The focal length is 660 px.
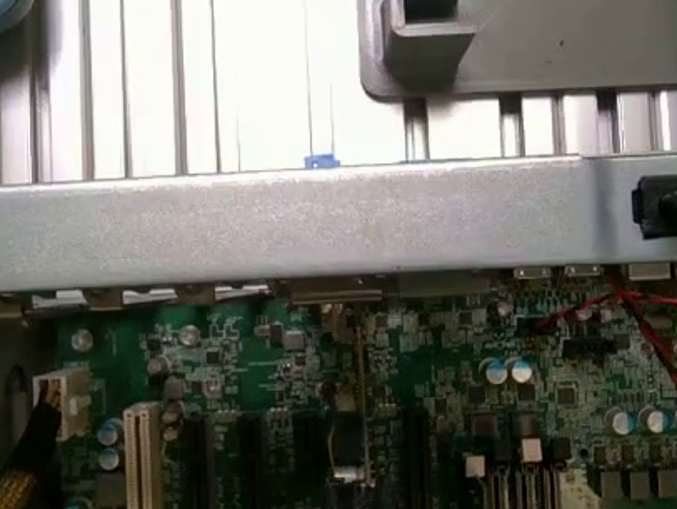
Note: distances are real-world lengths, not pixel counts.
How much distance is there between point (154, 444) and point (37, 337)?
0.202 feet

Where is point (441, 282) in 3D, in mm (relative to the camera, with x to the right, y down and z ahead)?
(22, 6, 141)

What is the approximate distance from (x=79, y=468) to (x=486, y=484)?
0.501 feet

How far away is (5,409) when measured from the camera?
0.224m

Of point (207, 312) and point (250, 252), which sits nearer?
point (250, 252)

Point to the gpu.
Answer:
[346, 491]

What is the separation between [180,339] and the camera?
249 millimetres

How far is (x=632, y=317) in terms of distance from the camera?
250 millimetres

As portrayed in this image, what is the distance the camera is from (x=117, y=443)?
24.3 cm

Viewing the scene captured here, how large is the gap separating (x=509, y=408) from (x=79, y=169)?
192mm

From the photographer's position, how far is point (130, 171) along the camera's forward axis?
0.261 m

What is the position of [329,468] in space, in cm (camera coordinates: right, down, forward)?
(-0.4, 8.0, 24.5)

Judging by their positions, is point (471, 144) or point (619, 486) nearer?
point (619, 486)

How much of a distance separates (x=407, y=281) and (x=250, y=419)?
12.7 cm

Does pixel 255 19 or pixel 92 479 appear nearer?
pixel 92 479

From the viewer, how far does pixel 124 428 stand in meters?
0.235

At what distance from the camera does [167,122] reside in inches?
10.31

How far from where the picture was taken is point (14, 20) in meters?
0.252
